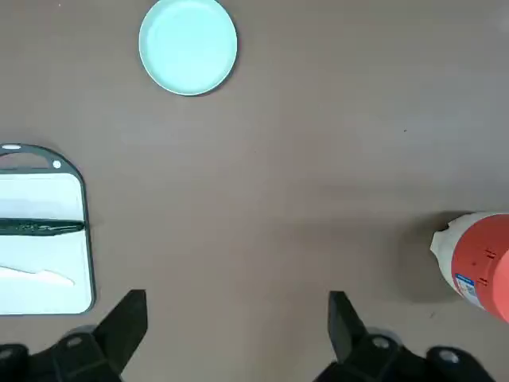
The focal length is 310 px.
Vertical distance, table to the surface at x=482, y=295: 16.0 centimeters
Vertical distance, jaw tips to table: 47.6 centimeters
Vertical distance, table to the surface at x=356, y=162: 0.0 centimeters
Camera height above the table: 62.4 centimeters
